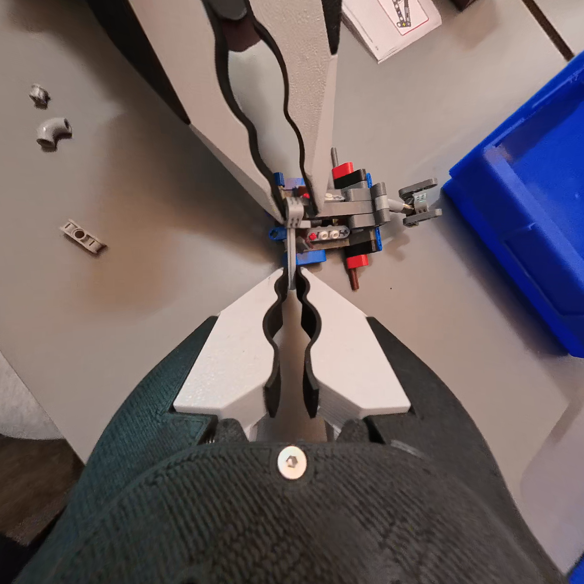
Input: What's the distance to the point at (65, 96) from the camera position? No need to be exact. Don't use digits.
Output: sixteen centimetres
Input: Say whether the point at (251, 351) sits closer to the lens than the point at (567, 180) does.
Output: yes
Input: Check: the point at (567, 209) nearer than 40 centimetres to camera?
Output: yes
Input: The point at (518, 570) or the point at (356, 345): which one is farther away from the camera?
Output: the point at (356, 345)
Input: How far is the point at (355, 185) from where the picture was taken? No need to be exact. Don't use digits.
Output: seventeen centimetres
